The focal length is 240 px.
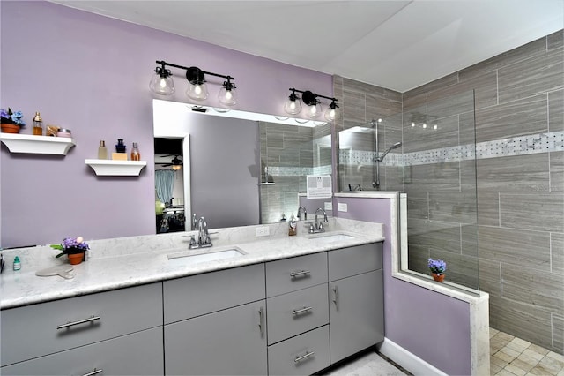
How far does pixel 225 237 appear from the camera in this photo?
1.98 metres

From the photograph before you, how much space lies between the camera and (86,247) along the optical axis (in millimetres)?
1483

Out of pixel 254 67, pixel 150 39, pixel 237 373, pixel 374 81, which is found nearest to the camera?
pixel 237 373

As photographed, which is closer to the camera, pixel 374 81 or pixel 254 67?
pixel 254 67

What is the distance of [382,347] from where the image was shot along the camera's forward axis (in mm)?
2008

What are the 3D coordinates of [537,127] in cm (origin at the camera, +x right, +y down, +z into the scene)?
(212, -50, 202)

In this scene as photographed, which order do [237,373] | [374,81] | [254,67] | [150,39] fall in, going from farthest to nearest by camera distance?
[374,81]
[254,67]
[150,39]
[237,373]

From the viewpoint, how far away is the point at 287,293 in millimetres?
1584

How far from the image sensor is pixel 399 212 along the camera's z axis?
1.96 meters

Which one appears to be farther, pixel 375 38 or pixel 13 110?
pixel 375 38

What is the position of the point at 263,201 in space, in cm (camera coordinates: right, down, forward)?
(-17, 12, 220)

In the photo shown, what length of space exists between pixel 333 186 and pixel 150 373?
6.71ft

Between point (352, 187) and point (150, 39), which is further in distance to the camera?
point (352, 187)

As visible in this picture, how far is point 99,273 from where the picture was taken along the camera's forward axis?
129 centimetres

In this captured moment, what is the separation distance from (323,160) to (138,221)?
1.75 metres

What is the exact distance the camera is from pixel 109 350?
113 cm

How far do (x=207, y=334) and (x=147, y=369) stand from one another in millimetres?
300

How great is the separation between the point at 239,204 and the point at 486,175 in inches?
92.8

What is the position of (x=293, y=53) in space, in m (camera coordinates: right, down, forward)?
(0.11, -1.21, 2.19)

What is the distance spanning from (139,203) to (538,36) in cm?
340

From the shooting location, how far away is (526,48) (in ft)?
6.81

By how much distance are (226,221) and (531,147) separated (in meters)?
2.64

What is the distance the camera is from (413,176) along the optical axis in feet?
6.61
